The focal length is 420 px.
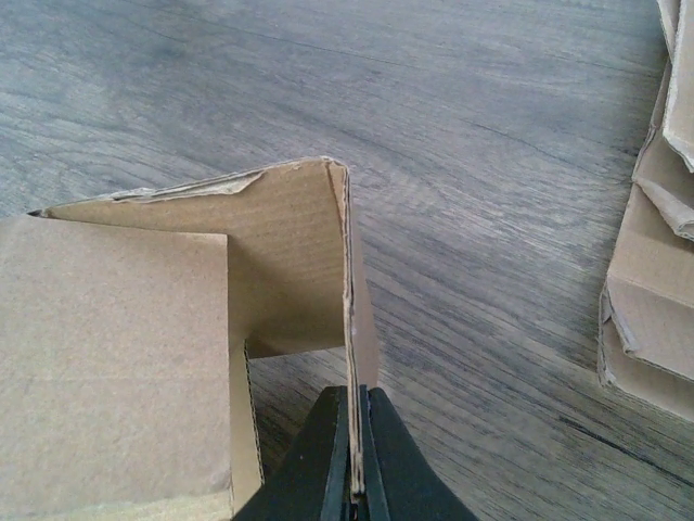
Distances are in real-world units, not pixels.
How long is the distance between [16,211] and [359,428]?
281 millimetres

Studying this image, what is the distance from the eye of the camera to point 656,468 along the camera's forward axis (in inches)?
5.82

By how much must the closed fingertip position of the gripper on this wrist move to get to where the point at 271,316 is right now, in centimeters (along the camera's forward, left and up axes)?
(4.3, 2.5, 1.6)

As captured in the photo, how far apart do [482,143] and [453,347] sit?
0.129 m

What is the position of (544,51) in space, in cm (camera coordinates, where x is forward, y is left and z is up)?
(29.1, -13.9, 14.5)

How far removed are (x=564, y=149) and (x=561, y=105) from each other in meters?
0.039

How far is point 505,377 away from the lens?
171 millimetres

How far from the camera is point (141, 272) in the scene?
0.084 m

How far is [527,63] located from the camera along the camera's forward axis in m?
0.285

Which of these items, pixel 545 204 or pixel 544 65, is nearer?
pixel 545 204

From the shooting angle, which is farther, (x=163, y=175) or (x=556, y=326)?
(x=163, y=175)

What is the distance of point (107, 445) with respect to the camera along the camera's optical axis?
67 mm

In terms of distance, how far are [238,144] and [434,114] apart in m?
0.126

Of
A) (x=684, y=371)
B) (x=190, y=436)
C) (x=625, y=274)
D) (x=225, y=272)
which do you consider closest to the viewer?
(x=190, y=436)

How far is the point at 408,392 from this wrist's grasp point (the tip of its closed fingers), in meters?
0.083

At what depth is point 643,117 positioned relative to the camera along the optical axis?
0.245 metres

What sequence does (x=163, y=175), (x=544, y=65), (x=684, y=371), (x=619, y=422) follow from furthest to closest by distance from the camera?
(x=544, y=65)
(x=163, y=175)
(x=619, y=422)
(x=684, y=371)

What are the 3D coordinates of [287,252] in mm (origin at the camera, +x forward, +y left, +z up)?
(108, 15, 2)

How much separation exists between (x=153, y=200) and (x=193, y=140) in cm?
20.8

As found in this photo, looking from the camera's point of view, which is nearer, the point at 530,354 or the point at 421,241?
the point at 530,354

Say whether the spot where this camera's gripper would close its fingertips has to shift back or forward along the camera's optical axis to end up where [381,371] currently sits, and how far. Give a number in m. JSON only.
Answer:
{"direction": "forward", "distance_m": 0.082}

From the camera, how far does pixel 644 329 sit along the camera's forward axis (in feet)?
0.476

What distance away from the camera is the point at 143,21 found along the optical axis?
38.1 cm

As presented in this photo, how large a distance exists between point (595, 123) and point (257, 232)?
235 mm

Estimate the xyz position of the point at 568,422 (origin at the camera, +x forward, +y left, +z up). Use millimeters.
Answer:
(159, -85, -61)

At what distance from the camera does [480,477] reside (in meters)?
0.152

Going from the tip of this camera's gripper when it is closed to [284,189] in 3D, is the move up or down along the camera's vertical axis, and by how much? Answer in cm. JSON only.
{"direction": "up", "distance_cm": 5.0}
